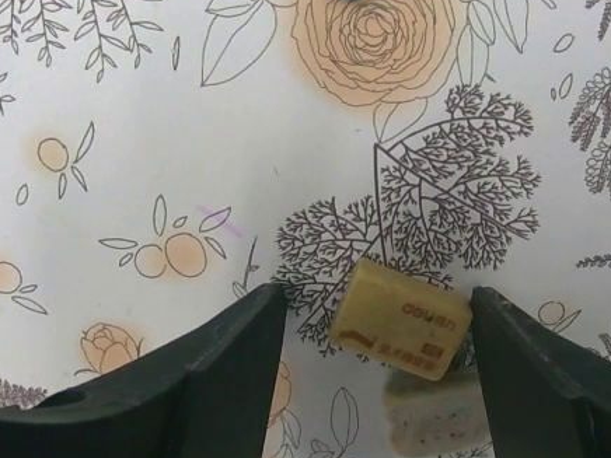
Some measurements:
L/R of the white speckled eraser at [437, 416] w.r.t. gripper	Right.
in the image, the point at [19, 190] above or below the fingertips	Above.
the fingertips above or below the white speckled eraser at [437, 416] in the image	Above.
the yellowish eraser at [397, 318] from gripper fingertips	0.5 in.
